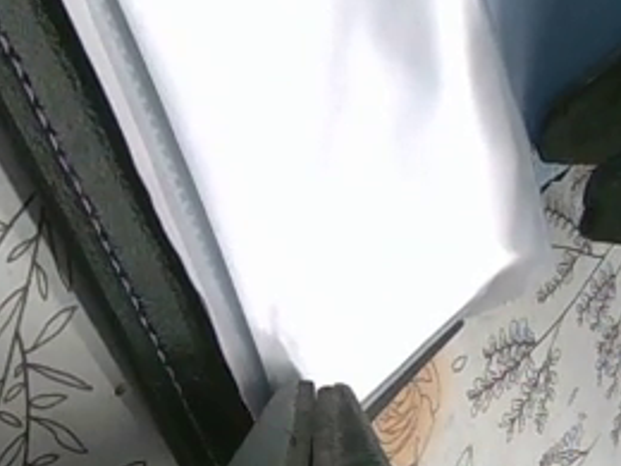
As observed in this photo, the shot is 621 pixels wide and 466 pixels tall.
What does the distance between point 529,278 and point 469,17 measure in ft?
0.175

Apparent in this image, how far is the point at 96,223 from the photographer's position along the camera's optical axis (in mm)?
120

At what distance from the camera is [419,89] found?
0.519 ft

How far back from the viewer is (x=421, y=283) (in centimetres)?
16.6

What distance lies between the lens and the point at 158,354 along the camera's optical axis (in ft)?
0.428

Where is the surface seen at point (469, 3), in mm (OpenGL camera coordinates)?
(25, 36, -163)

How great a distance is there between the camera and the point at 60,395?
4.90 inches

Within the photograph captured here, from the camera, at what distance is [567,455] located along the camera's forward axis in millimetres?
231

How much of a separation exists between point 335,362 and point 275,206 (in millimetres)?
28

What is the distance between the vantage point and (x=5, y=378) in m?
0.118

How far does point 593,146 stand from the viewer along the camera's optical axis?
7.47 inches

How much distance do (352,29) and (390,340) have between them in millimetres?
49

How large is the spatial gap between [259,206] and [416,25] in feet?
0.132

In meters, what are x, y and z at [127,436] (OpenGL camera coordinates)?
(-0.024, -0.026, -0.133)

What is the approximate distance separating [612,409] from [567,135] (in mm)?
88

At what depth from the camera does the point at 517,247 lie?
0.183 metres

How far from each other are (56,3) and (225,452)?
0.211 ft

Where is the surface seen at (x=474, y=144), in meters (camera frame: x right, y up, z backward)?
(0.027, 0.014, -0.170)
